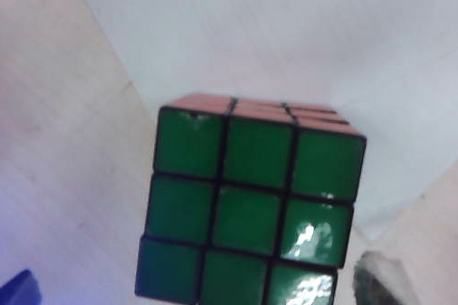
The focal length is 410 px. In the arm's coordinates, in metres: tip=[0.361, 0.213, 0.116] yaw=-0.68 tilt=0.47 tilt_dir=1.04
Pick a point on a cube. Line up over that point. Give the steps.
Cube: at (252, 221)
Going straight down, the gripper lands at: (210, 236)
Offset right in the image ≈ 0.012 m
Offset up in the image ≈ 0.004 m
Image right, in the arm's axes = (cos(yaw), sin(yaw)) = (cos(-0.68), sin(-0.68)) = (0.778, -0.629)
Image up, in the arm's axes = (-sin(yaw), cos(yaw)) = (0.629, 0.778)
Move = offset right × image right + offset up × image up = 0.012 × (0.778, -0.629) + 0.004 × (0.629, 0.778) = (0.012, -0.004) m
Target = tip + move = (0.361, 0.213) + (0.012, -0.004) = (0.373, 0.209) m
Length of the move = √(0.012² + (-0.004)²) = 0.013 m
Already lined up (within 0.02 m)? 0.013 < 0.02, so yes
